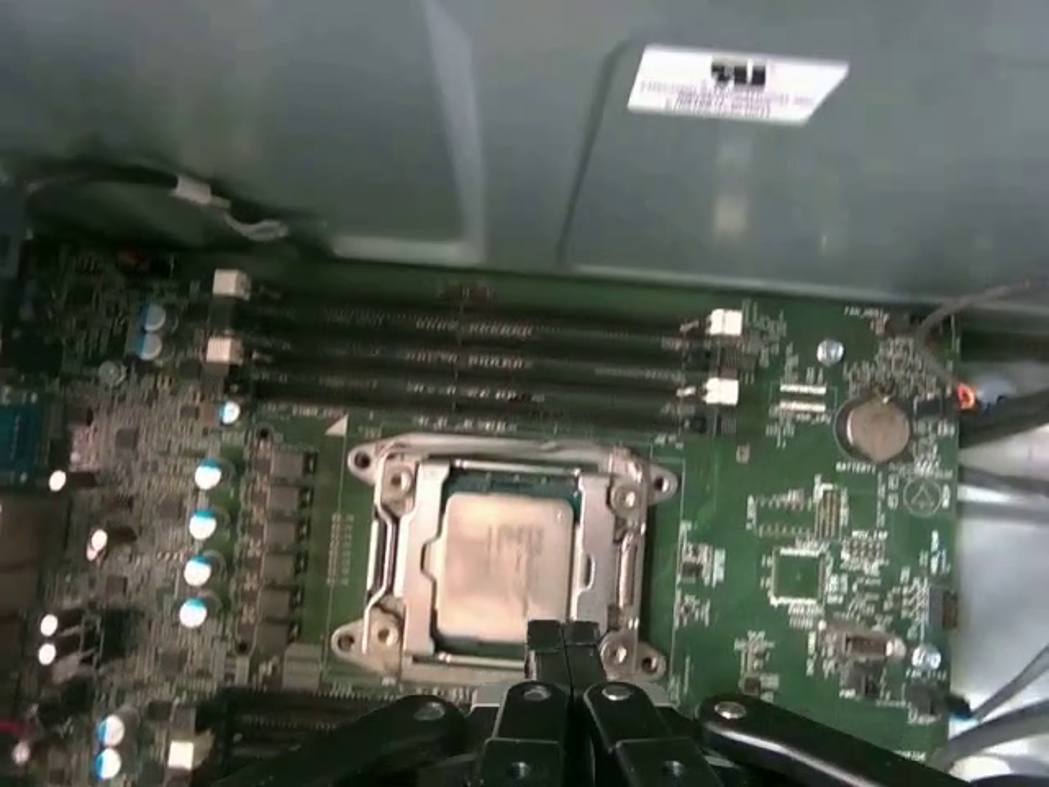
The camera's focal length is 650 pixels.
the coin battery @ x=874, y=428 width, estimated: 2.1 cm
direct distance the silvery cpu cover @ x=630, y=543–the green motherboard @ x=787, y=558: 5.2 cm
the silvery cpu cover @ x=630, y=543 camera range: 19.7 cm
